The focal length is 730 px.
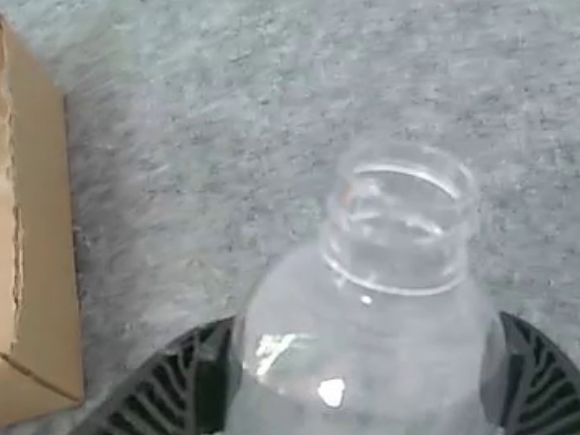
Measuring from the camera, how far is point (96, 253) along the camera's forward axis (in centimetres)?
31.9

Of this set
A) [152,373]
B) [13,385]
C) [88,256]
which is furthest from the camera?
[88,256]

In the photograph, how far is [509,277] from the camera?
0.881 feet

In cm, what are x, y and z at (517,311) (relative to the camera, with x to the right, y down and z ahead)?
(8.3, 3.4, 26.1)

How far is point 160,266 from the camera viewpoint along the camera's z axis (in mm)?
308

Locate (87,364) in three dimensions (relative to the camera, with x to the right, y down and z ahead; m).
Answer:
(-0.077, 0.056, 0.292)

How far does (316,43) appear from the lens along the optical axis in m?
0.354

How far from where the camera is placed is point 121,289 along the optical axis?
306mm

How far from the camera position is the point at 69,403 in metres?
0.278

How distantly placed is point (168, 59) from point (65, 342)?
0.155 m

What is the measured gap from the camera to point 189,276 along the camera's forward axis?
0.991 feet

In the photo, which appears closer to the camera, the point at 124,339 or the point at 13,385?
the point at 13,385

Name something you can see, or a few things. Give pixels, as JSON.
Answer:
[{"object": "open bottle", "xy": [364, 414]}]

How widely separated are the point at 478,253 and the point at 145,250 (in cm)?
13.7

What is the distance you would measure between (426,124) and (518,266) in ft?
0.258

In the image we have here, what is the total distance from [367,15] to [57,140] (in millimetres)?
156

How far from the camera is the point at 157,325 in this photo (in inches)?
11.57

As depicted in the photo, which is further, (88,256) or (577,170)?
(88,256)
